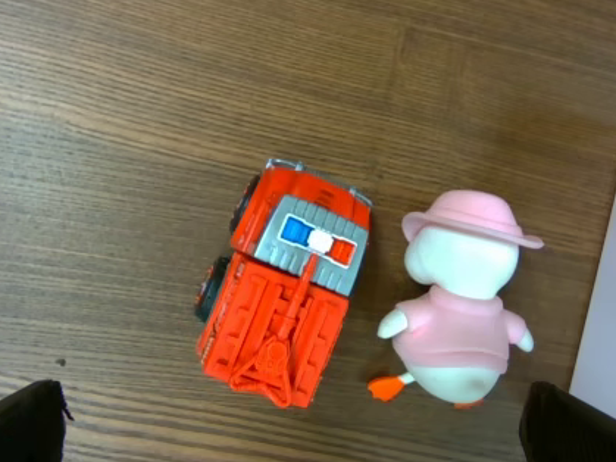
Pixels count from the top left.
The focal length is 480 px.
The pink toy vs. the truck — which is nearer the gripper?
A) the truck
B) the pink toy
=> A)
